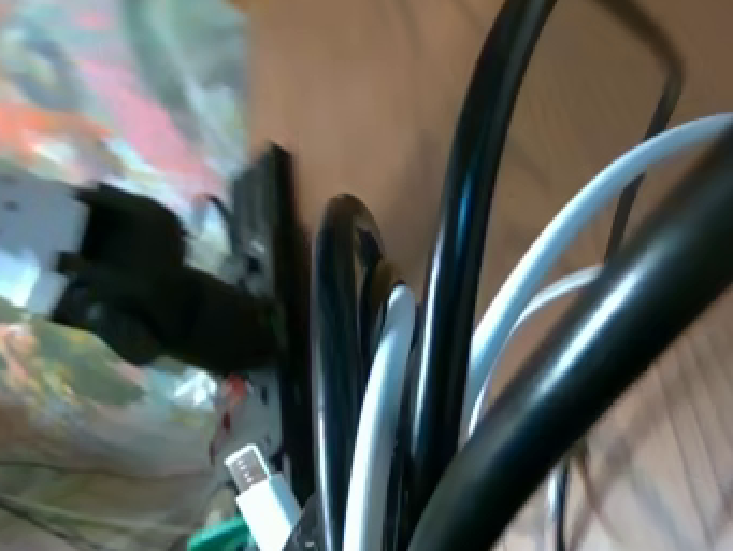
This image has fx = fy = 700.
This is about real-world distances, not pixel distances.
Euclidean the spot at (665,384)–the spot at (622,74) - 7.2 inches
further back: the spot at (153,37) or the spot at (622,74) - the spot at (153,37)
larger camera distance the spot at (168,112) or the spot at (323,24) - the spot at (168,112)
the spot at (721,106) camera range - 13.1 inches
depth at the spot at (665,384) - 11.7 inches
